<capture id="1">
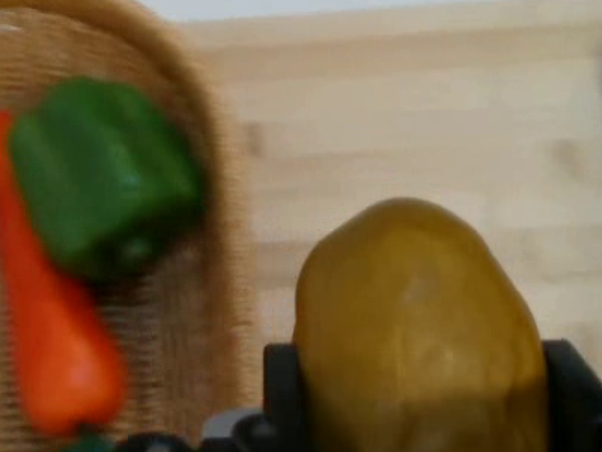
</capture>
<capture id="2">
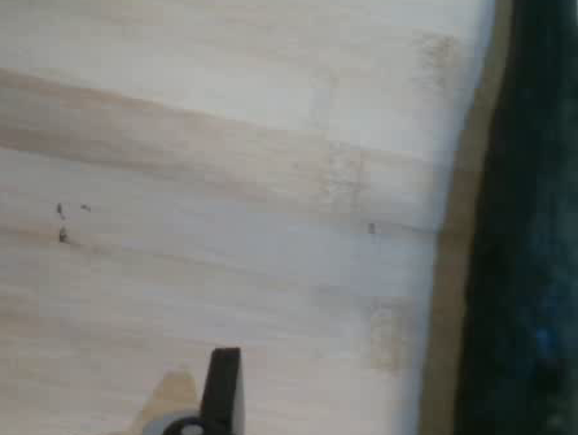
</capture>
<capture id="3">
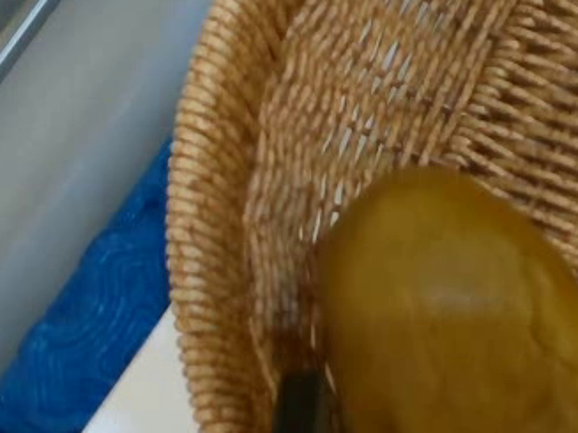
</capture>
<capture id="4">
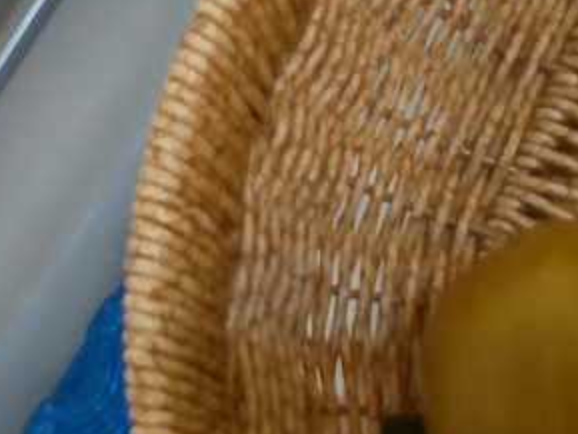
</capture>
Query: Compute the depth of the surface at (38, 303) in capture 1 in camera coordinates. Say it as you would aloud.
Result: three hundred sixty-eight millimetres
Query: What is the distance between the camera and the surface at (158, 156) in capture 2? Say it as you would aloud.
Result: two hundred thirty-nine millimetres
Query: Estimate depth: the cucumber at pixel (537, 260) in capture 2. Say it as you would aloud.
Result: two hundred thirty-nine millimetres
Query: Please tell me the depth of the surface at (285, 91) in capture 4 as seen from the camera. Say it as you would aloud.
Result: two hundred twelve millimetres
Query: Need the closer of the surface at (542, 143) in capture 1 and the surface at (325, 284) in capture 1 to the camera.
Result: the surface at (325, 284) in capture 1
